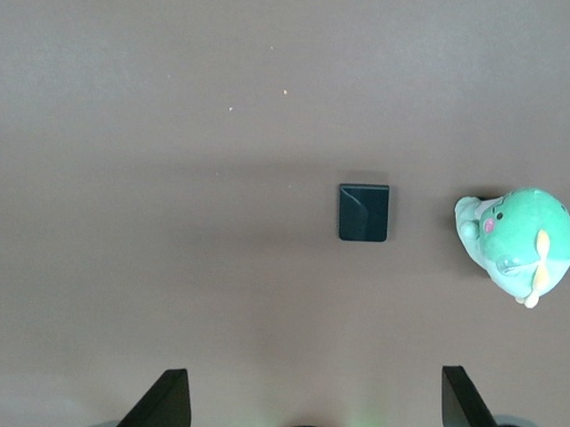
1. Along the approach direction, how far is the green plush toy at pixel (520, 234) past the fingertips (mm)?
288
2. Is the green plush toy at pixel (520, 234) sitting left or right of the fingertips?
right
